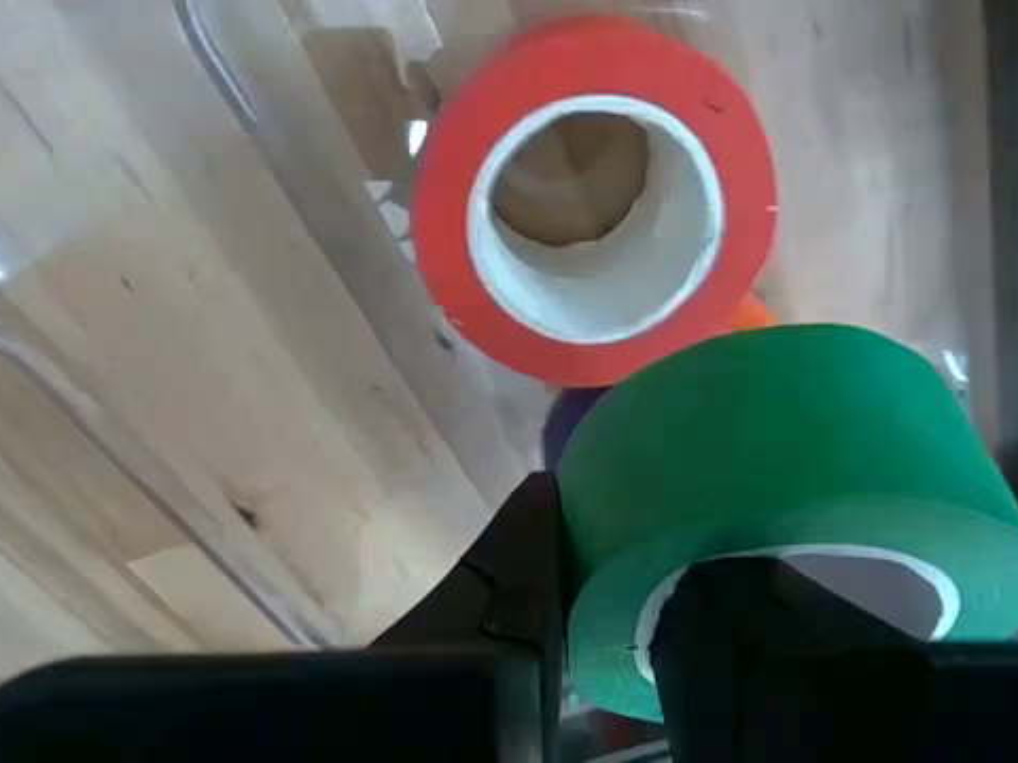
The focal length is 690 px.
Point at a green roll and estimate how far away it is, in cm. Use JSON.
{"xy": [785, 446], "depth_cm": 6.4}
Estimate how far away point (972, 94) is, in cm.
15.2
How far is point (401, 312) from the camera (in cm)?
17.5
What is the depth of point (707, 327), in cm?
11.9
